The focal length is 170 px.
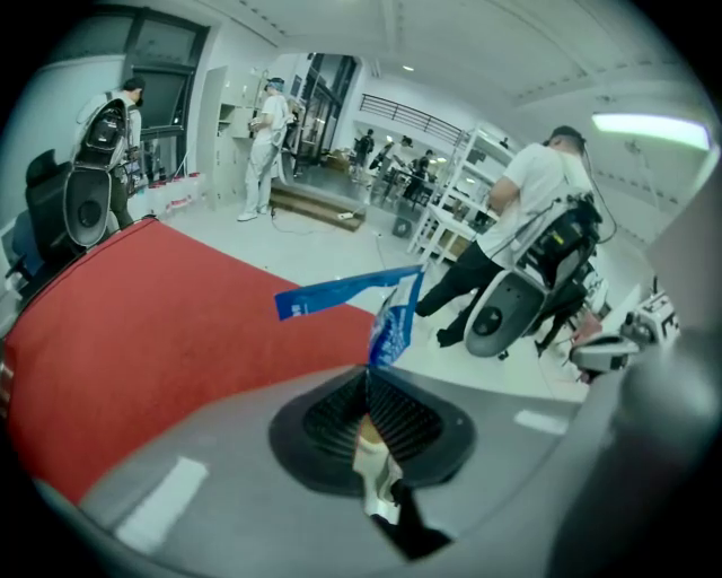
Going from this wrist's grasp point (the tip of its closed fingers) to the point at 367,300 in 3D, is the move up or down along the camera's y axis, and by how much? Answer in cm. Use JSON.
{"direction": "down", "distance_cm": 10.7}

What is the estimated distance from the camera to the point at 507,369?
1.27 meters

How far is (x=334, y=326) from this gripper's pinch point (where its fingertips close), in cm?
10.9

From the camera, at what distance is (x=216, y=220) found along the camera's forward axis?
1.56 metres

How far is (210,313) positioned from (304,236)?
73.26 inches

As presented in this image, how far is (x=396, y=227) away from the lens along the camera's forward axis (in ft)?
8.93

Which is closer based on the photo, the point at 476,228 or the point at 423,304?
the point at 423,304

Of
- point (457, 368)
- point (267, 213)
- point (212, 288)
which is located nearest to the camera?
point (212, 288)

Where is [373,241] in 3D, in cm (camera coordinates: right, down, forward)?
(13.3, -56.9, 232.4)

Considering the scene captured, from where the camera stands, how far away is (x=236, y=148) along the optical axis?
1.57 m

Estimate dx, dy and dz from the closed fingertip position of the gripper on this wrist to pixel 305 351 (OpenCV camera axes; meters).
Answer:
(-0.073, 0.023, 0.062)

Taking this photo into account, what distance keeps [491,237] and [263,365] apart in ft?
3.27

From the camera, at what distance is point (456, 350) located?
1.29m

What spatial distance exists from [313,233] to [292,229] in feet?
0.81

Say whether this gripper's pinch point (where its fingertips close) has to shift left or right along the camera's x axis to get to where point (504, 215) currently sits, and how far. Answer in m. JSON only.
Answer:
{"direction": "right", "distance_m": 0.675}

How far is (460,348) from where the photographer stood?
1.32 m

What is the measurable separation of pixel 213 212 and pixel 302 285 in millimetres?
1715

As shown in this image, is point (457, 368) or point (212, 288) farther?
point (457, 368)

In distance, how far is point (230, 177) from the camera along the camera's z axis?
5.690 feet

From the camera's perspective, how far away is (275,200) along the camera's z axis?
2221mm

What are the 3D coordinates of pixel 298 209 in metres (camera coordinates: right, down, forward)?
(-0.952, -1.045, 2.254)

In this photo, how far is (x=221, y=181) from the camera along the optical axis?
5.328 feet

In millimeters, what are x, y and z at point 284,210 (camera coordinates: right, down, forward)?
(-1158, -1038, 2237)

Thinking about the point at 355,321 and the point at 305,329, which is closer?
the point at 305,329

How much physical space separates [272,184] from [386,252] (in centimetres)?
225.0

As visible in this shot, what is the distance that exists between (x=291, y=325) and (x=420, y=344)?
1247 millimetres

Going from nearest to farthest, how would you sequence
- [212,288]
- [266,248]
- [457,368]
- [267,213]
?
[212,288]
[457,368]
[266,248]
[267,213]
